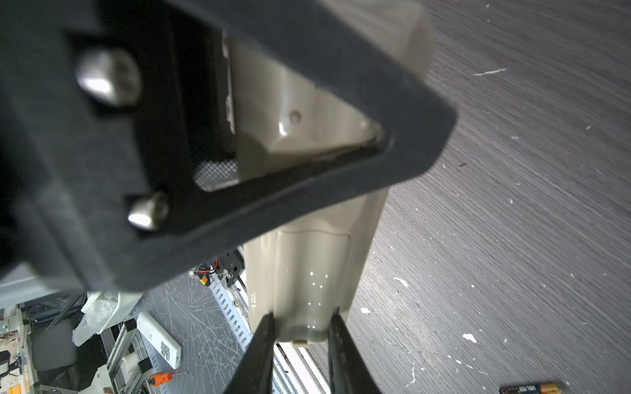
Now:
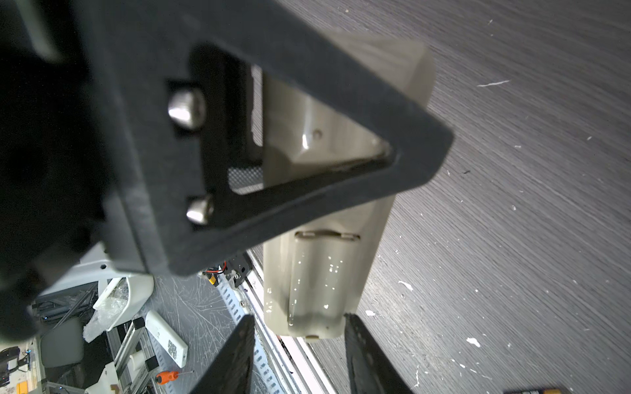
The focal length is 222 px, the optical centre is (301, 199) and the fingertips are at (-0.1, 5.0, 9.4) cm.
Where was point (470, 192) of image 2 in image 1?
[466, 185]
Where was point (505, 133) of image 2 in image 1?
[502, 123]
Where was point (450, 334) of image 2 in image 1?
[446, 330]
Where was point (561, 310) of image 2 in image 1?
[558, 304]
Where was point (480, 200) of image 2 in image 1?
[477, 193]
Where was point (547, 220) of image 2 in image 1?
[544, 213]
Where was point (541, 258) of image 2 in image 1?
[538, 252]
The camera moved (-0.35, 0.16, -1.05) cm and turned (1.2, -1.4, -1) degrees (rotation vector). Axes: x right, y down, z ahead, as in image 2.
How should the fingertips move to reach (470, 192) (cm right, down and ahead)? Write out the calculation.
Match in image 1: (466, 185)
Lens distortion: small
Without the rotation = (466, 185) rotated by (-1.2, 1.4, 1) degrees = (475, 192)
Parallax in x = 475 − 470 = 5 px, too small to triangulate
Estimated depth ≈ 22.4 cm
Right of the camera = (x − centre x) × depth / focal length = (470 − 301) × 22.4 / 222 = 17.1 cm
Down from the camera = (y − centre y) × depth / focal length = (192 − 199) × 22.4 / 222 = -0.7 cm
Offset = (right, down, depth) − fingertips = (17.1, -0.7, 22.4) − (-0.1, 5.0, 9.4) = (17.2, -5.7, 13.0) cm
Between the fingers? no
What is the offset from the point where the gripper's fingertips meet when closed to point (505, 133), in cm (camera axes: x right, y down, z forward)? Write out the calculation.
Match in image 1: (502, 123)
Lens distortion: small
Without the rotation = (502, 123) rotated by (-1.2, 1.4, 1) degrees = (512, 130)
Parallax in x = 512 − 505 = 7 px, too small to triangulate
Estimated depth ≈ 20.9 cm
Right of the camera ≈ 19.3 cm
Down from the camera ≈ -5.9 cm
Offset = (right, down, depth) − fingertips = (19.3, -5.9, 20.9) − (-0.1, 5.0, 9.4) = (19.4, -10.9, 11.5) cm
Between the fingers? no
